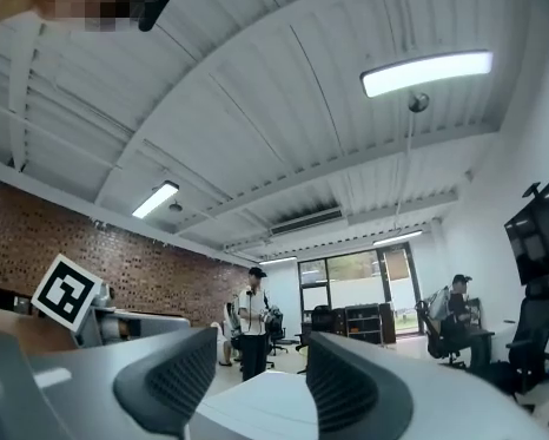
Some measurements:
**Question:** Where along the depth axis is the spot at (209,375), counting from the camera? No need to be exact.
**Answer:** 7 cm

**Question:** What's the distance from my viewpoint to the spot at (136,345)? No need to be exact.
**Answer:** 5 cm

**Question:** Depth reading at the spot at (184,381)? No need to be exact.
**Answer:** 6 cm

